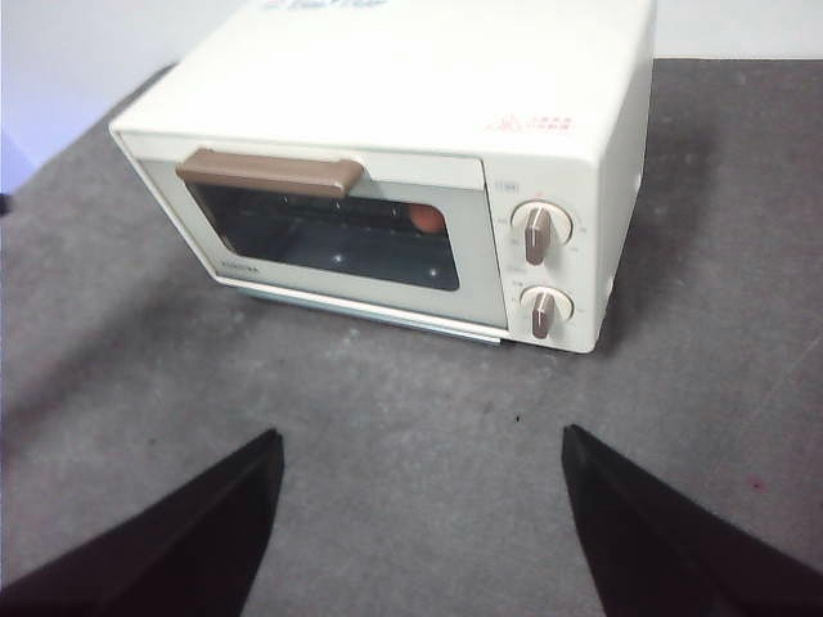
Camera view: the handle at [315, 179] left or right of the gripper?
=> Left
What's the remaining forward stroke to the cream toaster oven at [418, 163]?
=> ~24.9 centimeters
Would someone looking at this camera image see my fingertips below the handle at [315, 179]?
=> Yes
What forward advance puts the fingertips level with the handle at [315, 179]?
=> ~25.7 centimeters
